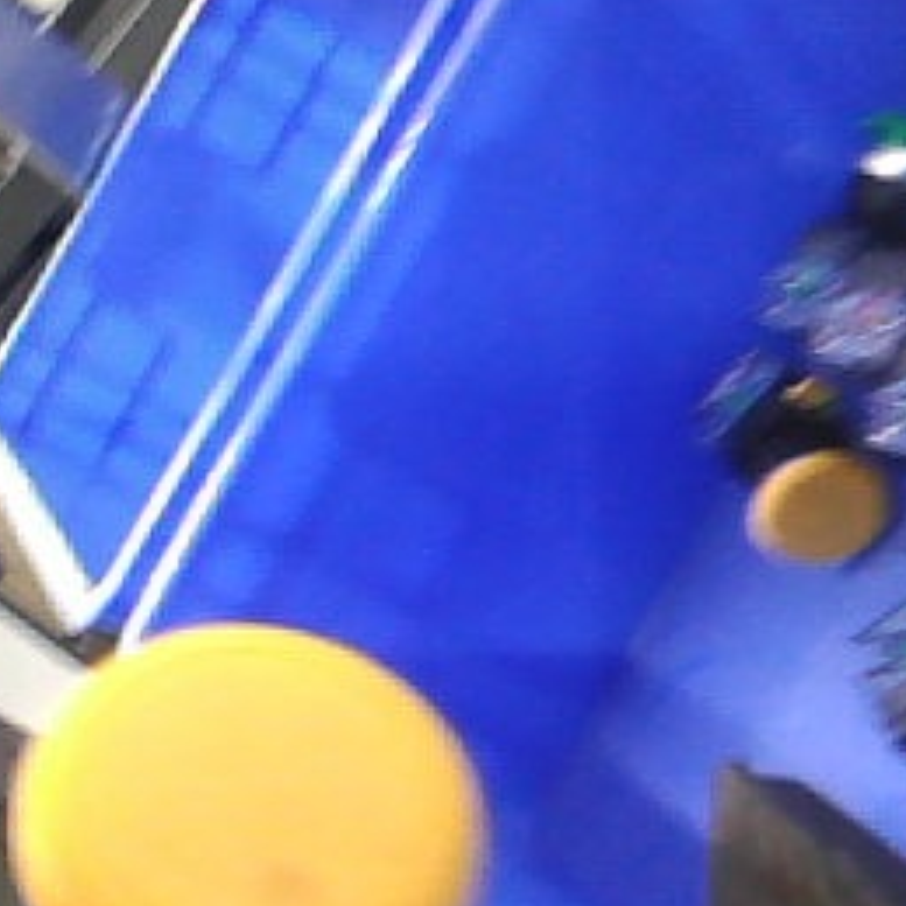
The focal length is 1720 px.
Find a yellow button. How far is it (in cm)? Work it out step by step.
Pixel: (246, 816)
Edges: (12, 832), (484, 832)
Apparent size = 484 - 12 = 472 px
Physical size ≈ 4.0 cm
Distance from the camera = focal length × physical size / apparent size = 1720 × 4.0 / 472 = 14.6 cm
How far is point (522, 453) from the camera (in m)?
0.57
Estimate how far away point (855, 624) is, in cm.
50.4
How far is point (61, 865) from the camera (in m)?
0.14
